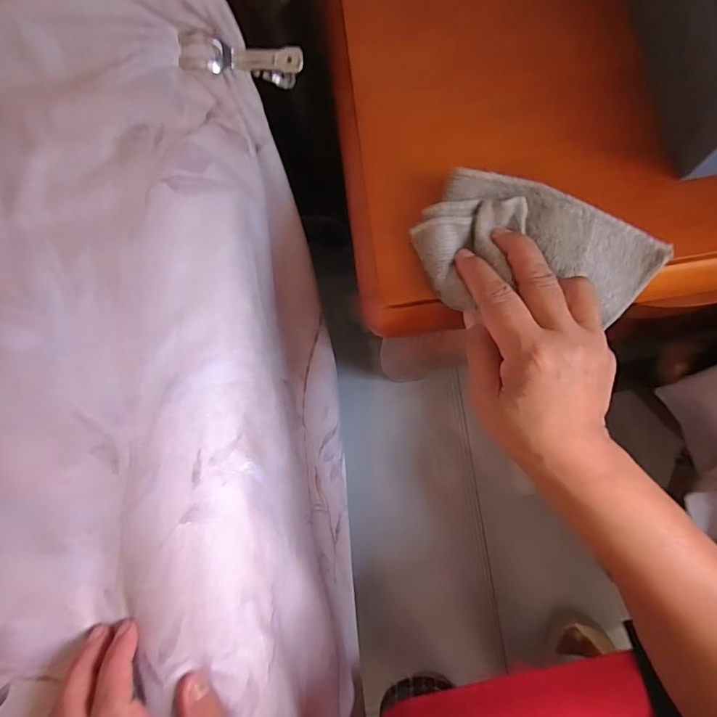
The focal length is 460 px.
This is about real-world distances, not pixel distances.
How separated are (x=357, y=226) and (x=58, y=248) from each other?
0.19 metres

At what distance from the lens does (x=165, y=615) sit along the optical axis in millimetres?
254

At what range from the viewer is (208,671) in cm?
25.6

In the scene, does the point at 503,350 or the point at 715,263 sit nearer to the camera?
the point at 503,350

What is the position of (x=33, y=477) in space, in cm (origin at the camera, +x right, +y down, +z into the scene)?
(-19.0, 6.9, 26.7)

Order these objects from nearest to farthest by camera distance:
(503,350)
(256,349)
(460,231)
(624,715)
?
(503,350) → (460,231) → (256,349) → (624,715)

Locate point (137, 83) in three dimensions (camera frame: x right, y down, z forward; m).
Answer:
(-0.144, -0.180, 0.298)

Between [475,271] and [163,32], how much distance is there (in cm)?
25.7

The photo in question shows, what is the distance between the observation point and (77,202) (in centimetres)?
28.7

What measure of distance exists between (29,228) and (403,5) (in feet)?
0.98

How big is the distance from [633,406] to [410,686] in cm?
52.1

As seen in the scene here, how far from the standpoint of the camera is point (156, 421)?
264mm

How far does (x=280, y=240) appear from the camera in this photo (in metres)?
0.37

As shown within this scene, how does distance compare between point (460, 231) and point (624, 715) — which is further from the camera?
point (624, 715)

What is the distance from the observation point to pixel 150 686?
10.06 inches

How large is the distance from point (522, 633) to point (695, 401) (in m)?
0.46

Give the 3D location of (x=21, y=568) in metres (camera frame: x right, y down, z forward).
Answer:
(-0.197, 0.123, 0.267)

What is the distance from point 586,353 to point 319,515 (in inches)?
12.85

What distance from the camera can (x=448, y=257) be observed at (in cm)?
27.5

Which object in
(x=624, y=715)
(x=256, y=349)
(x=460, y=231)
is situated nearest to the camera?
(x=460, y=231)

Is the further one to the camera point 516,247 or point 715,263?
point 715,263

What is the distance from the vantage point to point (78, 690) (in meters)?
0.24

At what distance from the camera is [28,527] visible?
268 millimetres
